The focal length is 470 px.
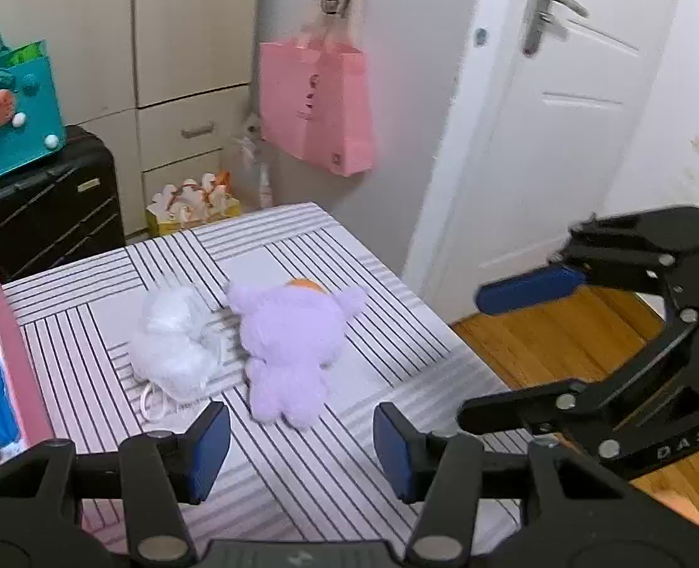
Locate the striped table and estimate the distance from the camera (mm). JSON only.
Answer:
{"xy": [323, 480], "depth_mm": 293}

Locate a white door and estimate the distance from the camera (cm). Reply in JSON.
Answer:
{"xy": [561, 103], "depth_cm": 99.1}

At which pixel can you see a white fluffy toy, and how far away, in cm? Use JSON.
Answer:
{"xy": [173, 349], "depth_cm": 29.3}

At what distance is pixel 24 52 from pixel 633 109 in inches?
65.30

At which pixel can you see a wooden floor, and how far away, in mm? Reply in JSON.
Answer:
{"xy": [574, 342], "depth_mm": 1443}

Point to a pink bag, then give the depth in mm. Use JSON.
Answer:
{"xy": [317, 103], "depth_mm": 958}

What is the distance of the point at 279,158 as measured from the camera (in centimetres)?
125.8

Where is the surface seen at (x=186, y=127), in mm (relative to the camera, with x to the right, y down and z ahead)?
(-433, -433, 1175)

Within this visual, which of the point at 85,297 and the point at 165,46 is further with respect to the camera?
the point at 165,46

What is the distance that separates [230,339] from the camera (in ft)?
1.210

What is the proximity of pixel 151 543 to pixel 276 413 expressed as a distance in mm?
260

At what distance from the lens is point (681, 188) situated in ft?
4.186

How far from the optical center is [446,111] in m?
0.811

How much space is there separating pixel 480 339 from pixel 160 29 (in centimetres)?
122.0

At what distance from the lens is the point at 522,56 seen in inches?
31.98

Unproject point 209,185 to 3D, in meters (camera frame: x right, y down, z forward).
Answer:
(-0.393, -0.283, 1.273)

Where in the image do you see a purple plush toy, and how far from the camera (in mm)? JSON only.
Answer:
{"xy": [291, 342], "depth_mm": 324}

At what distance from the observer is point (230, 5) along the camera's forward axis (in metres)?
1.030

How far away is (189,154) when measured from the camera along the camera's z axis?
1237mm

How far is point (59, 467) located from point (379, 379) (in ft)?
1.014

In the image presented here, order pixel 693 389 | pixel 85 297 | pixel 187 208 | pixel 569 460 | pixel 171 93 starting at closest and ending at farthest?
pixel 569 460, pixel 693 389, pixel 85 297, pixel 171 93, pixel 187 208

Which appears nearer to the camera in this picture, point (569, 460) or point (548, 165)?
point (569, 460)

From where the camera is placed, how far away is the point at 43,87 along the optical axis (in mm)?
662
